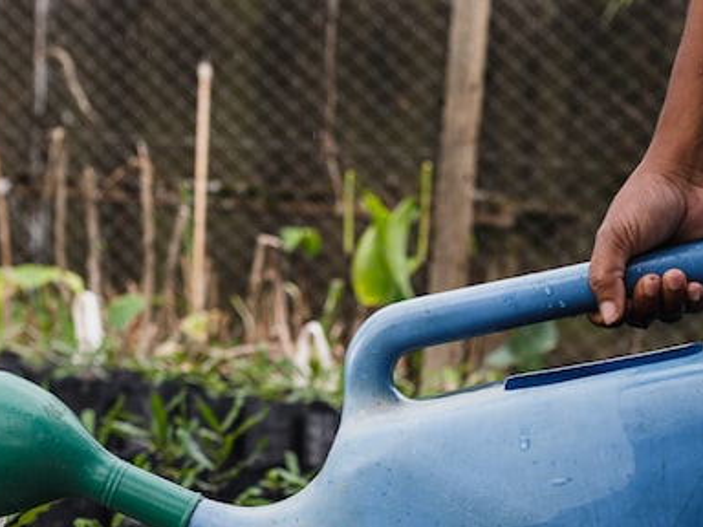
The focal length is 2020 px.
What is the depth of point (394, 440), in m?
1.205
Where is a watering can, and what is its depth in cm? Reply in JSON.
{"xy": [475, 524], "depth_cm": 118.3}
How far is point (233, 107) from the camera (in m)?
5.498
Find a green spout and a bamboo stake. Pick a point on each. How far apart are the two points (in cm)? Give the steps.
Green spout: at (48, 460), depth: about 128.0 cm
Bamboo stake: at (200, 187), depth: about 371.1 cm
Offset in the image plane: about 57.6 cm
Depth offset = 371.1 - 128.0 = 243.1 cm
Total distance = sqrt(offset in the image plane^2 + depth offset^2) = sqrt(57.6^2 + 243.1^2) = 249.8 cm
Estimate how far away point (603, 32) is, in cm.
481.3
